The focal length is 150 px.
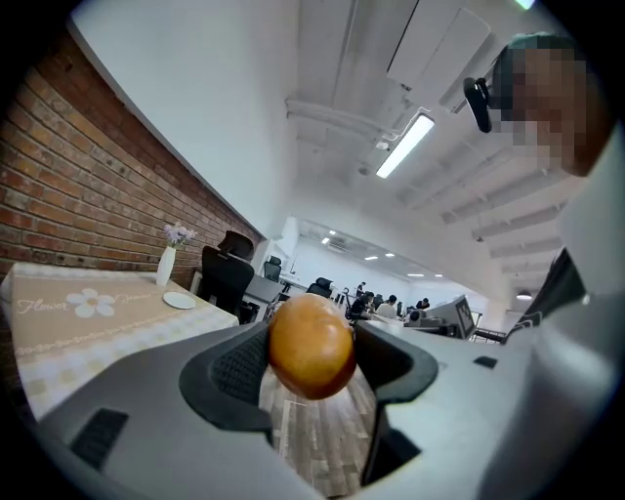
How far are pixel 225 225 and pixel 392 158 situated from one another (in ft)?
7.573

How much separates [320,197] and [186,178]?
2763 mm

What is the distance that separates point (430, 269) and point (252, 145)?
458.7 cm

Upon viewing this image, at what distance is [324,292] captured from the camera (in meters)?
2.216

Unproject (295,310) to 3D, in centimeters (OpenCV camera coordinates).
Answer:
(-1.0, 3.7, 8.6)

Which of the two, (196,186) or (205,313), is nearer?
(205,313)

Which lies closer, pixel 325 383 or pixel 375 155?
pixel 325 383

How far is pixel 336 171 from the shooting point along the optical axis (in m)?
2.942

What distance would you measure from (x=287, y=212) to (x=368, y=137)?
6.899 ft

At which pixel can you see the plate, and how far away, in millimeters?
(180, 301), 527 millimeters

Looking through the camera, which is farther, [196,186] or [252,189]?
[252,189]

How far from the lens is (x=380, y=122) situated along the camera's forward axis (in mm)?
1290

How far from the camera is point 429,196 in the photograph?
2668 millimetres

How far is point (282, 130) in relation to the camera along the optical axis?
1589 millimetres

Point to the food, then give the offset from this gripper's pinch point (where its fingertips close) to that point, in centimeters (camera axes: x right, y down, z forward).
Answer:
[311, 345], offset (-0.9, -0.3, -4.0)

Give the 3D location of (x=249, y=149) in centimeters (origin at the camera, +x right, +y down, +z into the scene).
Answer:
(-59.2, -95.0, 118.0)

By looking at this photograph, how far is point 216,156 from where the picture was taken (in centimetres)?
84.2

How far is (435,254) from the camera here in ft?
11.202

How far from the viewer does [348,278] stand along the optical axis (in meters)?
5.509
